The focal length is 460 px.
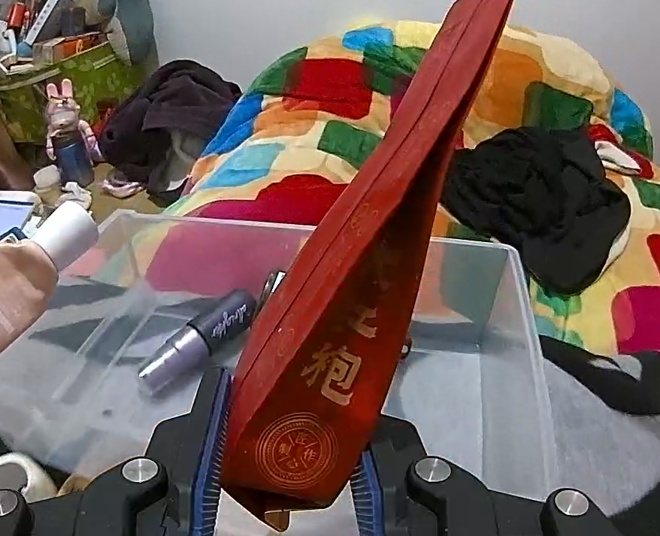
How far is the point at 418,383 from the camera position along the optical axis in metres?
0.267

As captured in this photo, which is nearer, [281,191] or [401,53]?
[281,191]

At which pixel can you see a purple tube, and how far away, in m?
[199, 340], 0.267 m

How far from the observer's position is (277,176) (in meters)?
0.624

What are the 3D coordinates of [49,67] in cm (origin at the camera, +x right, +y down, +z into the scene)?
(-100.2, -74.3, 135.6)

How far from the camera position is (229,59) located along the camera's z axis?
1706 mm

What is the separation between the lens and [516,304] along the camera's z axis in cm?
21.9

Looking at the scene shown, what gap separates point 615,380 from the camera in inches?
9.43

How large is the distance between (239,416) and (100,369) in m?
0.227

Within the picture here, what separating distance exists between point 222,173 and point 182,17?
52.40 inches

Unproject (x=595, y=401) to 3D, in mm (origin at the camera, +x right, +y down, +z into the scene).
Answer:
(157, 76, 232)

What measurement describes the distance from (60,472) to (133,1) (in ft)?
6.001

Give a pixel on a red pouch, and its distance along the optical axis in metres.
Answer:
[365,258], 0.077 metres

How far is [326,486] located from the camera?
0.278ft

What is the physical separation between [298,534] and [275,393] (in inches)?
4.94

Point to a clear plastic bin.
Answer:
(519, 309)

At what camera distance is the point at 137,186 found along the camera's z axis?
993 mm

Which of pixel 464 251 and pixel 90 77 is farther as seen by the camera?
pixel 90 77

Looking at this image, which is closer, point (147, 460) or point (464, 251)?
point (147, 460)

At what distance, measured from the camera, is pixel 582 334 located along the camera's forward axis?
471 mm
